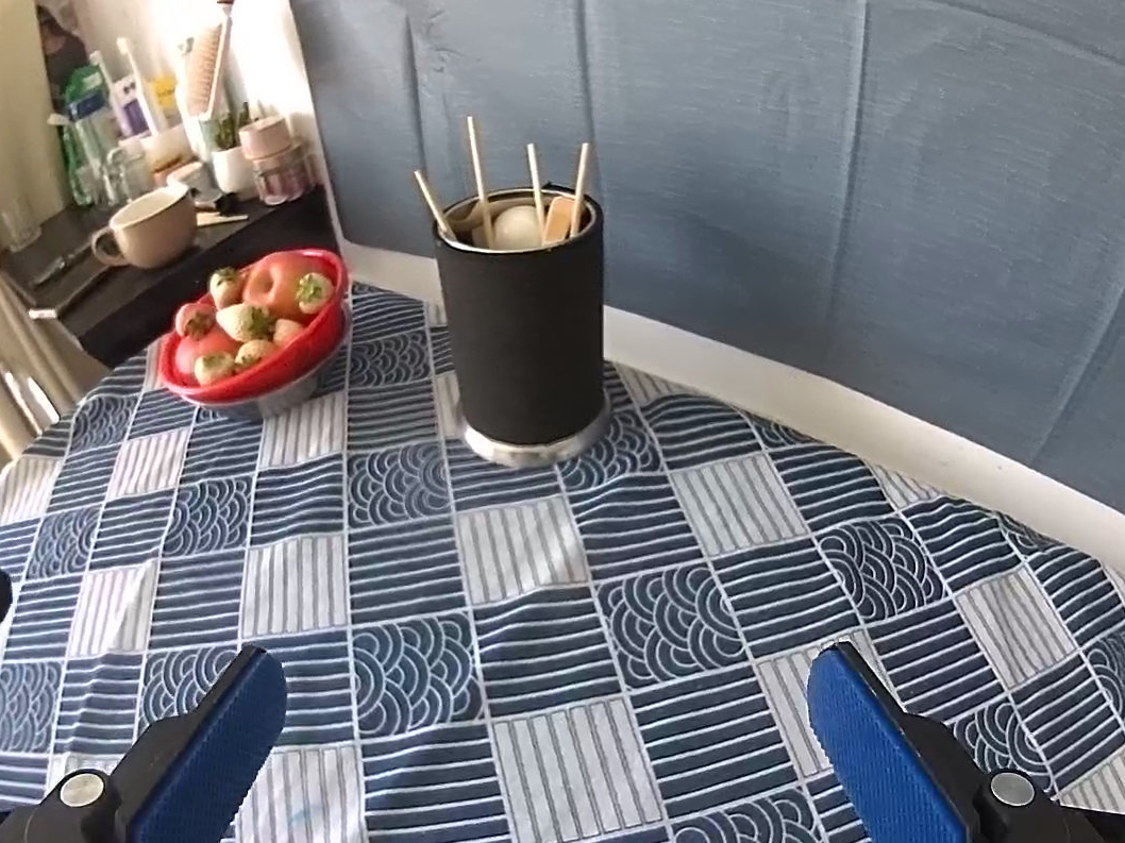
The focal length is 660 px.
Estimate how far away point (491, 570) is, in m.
0.400
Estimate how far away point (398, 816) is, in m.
0.292
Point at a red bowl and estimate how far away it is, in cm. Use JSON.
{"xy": [324, 330], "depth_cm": 47.8}
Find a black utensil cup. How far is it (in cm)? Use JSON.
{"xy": [525, 316], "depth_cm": 38.4}
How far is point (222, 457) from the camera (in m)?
0.490
